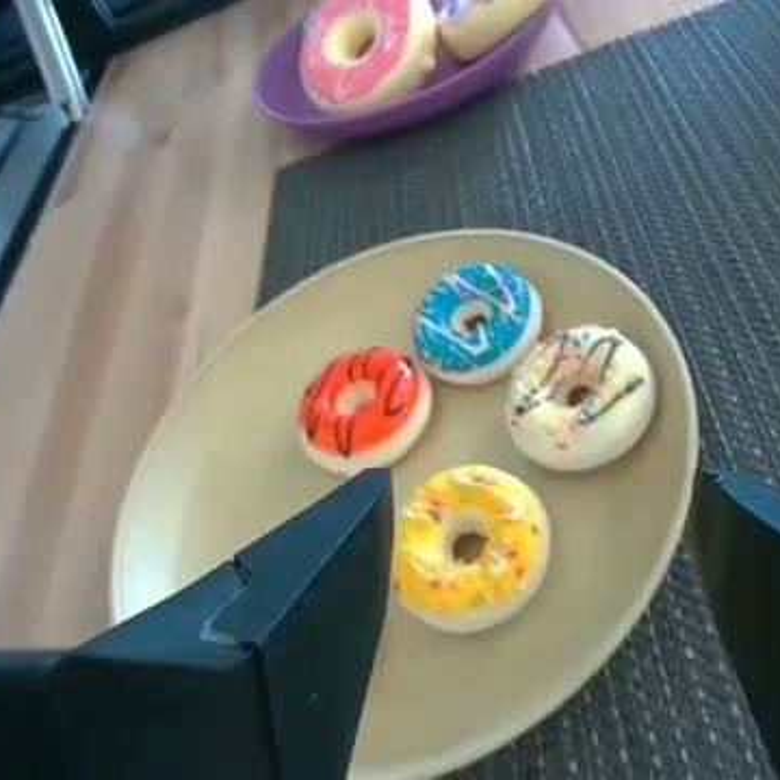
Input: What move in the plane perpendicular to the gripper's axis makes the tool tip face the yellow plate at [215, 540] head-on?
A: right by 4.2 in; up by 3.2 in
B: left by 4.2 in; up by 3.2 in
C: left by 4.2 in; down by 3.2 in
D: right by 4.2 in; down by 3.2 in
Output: C
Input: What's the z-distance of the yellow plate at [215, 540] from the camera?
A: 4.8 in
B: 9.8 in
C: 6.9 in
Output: B
